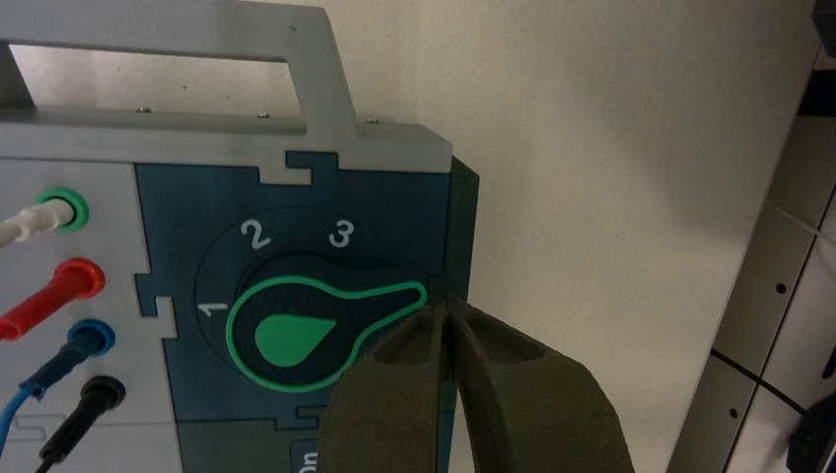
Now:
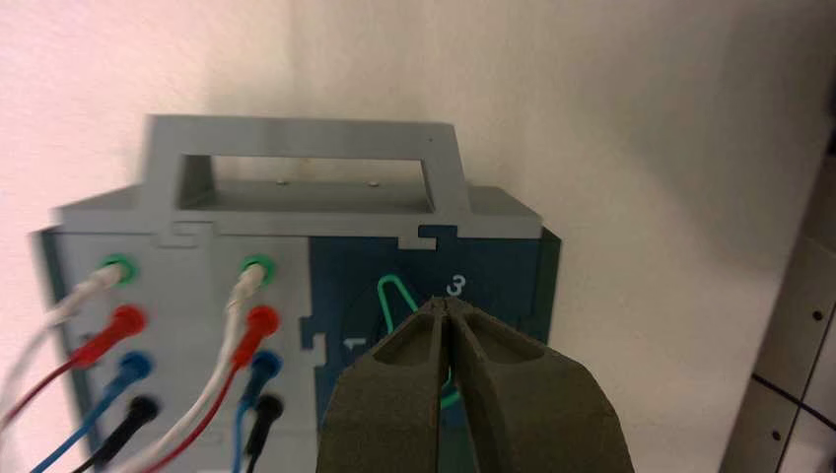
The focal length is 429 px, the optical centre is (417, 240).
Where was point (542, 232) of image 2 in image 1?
[452, 163]
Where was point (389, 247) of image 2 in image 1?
[248, 181]
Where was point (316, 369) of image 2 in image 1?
[165, 340]
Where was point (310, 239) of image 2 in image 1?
[135, 168]
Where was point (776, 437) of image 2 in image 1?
[733, 414]
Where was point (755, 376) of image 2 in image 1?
[714, 352]
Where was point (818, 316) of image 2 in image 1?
[782, 289]
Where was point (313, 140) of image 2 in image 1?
[127, 24]
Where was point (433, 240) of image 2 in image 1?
[306, 172]
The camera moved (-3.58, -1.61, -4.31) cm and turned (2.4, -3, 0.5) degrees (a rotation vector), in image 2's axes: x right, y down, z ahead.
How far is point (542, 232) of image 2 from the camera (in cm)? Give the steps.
In image 1: (452, 163)
Lens distortion: small
Corrected for the turn = (452, 163) rotated by (-2.4, 3, -0.5) degrees = (474, 181)
Shift in x = 474 - 542 = -68 px
Pixels from centre = 474 - 417 = 57 px
Depth = (focal length × move right - pixels from centre × move ahead) / shift = (429 × (-3.58) - 57 × (-4.31)) / (-68) = (-1535.82 - (-245.67)) / (-68) = -1290.15 / (-68) = 19.0 cm
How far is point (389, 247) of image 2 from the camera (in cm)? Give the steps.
In image 1: (248, 181)
Lens distortion: small
Corrected for the turn = (248, 181) rotated by (-2.4, 3, -0.5) degrees = (274, 201)
Shift in x = 274 - 389 = -115 px
Pixels from centre = 274 - 417 = -143 px
Depth = (focal length × move right - pixels from centre × move ahead) / shift = (429 × (-3.58) - (-143) × (-4.31)) / (-115) = (-1535.82 - 616.33) / (-115) = -2152.15 / (-115) = 18.7 cm
